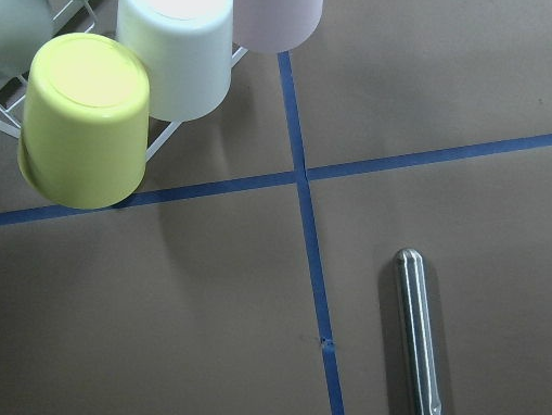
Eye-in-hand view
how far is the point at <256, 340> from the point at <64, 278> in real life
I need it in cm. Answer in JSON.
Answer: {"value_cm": 15.8}
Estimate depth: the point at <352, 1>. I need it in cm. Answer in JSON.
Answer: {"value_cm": 42.1}
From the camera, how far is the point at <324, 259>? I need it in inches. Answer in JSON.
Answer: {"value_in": 15.7}
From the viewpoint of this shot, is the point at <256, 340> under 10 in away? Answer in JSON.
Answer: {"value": false}
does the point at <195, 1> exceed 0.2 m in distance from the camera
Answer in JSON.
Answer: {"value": true}
